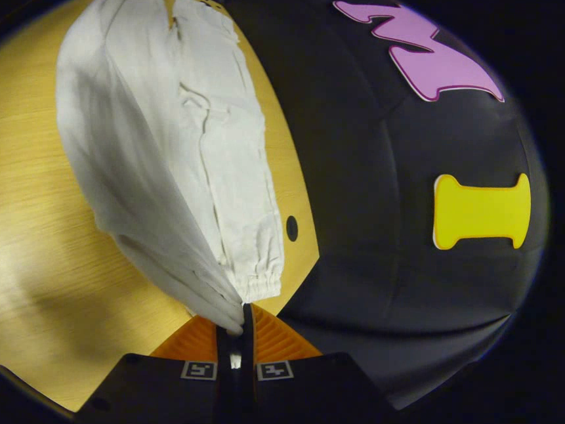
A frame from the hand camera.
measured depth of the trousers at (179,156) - 194 millimeters
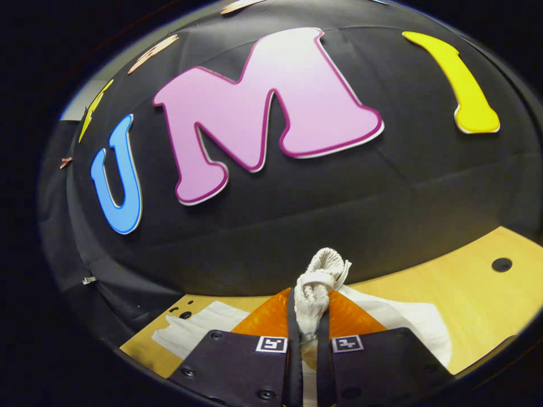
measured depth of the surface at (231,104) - 292 millimeters
